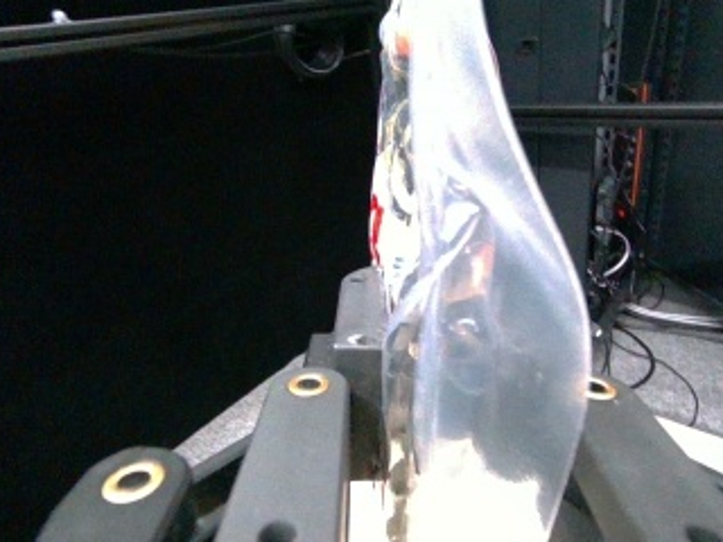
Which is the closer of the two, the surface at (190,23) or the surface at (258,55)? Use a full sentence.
Of the surface at (190,23) and the surface at (258,55), the camera is closer to the surface at (190,23).
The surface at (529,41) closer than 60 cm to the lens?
no
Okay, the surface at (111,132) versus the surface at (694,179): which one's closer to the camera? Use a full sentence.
For the surface at (111,132) versus the surface at (694,179), closer to the camera is the surface at (111,132).
